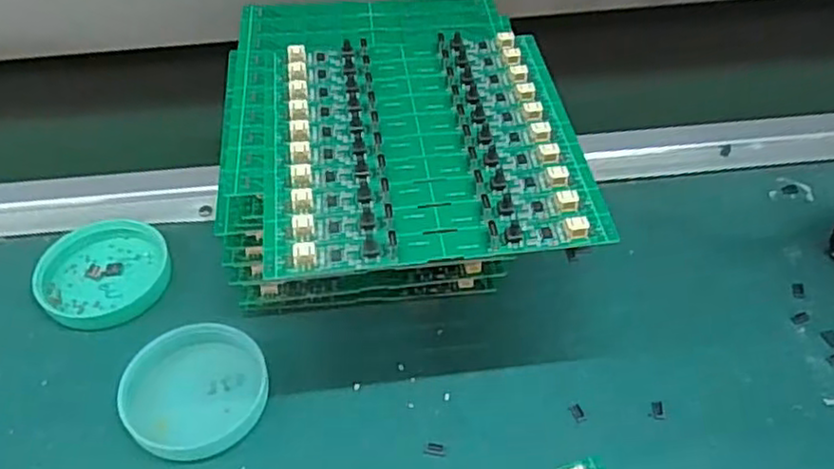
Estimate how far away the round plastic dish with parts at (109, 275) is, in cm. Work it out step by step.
Edge pixels: (32, 275), (171, 275)
True span ≈ 7.4 cm
Apparent span = 171 − 32 = 139 px
Focal length ≈ 690 px
Distance = focal length × true span / apparent span = 690 × 7.4 / 139 = 36.7 cm
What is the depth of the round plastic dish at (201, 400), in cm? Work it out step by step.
Edge pixels: (116, 392), (269, 392)
True span ≈ 7.0 cm
Apparent span = 269 − 116 = 153 px
Distance = focal length × true span / apparent span = 690 × 7.0 / 153 = 31.6 cm
